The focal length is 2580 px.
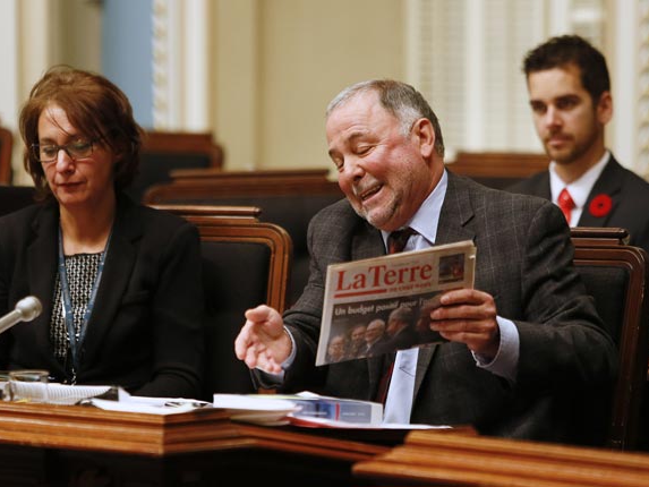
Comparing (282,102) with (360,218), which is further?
(282,102)

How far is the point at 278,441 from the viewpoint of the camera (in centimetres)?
393

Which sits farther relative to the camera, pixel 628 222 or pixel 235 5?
pixel 235 5

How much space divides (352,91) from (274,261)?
1.07m

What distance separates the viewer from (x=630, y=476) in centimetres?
301

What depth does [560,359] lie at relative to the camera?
4.80 m

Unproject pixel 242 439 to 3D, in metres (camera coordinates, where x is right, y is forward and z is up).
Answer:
(-0.12, 3.90, -0.30)

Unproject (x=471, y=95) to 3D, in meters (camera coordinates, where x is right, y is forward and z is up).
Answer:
(0.82, 14.40, 0.82)

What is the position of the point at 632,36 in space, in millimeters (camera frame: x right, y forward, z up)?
(1397, 11715, 937)

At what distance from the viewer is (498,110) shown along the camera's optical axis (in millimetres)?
14248

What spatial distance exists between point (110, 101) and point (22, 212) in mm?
403

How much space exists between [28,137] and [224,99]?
8.38m

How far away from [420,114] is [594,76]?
3.27m

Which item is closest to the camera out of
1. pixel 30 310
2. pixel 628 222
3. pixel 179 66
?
pixel 30 310

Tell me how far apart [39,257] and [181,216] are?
0.52 m

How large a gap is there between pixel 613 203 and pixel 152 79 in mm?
6729

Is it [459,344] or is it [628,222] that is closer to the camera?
[459,344]

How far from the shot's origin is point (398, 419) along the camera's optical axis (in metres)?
5.16

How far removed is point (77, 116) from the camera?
6.20m

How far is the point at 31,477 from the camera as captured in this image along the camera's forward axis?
3950 millimetres

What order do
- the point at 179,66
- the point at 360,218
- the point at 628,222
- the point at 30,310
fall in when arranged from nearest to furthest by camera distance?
1. the point at 30,310
2. the point at 360,218
3. the point at 628,222
4. the point at 179,66

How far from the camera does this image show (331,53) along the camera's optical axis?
50.8ft

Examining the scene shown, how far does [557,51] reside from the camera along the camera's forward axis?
8.42 m
